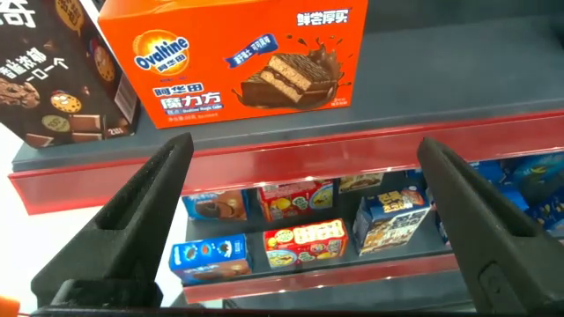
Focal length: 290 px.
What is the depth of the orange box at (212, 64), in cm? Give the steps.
Physical size ≈ 17.9 cm
Endpoints: (121, 64), (356, 64)
Size in the image = 356 - 121 = 235 px
Depth = focal length · physical size / size in the image = 290 · 17.9 / 235 = 22.1 cm
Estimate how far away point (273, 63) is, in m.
0.224
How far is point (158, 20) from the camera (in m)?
0.190
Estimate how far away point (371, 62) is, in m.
0.298
